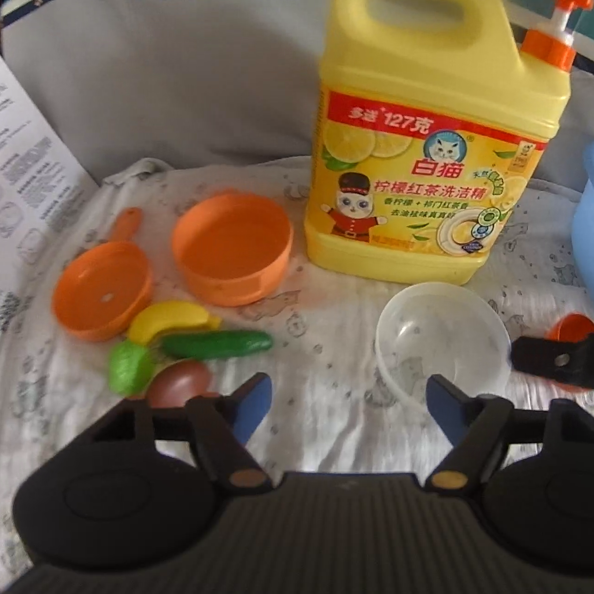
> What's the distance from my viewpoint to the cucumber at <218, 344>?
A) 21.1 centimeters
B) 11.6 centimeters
A) 21.1 centimeters
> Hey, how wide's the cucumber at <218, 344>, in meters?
0.019 meters
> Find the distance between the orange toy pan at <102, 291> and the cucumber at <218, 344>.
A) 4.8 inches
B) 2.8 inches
A) 4.8 inches
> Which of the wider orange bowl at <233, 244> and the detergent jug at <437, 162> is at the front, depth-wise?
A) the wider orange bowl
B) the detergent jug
B) the detergent jug
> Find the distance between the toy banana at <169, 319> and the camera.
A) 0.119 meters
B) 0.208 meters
B) 0.208 meters
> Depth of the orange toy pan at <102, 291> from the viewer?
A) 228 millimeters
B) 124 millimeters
A) 228 millimeters
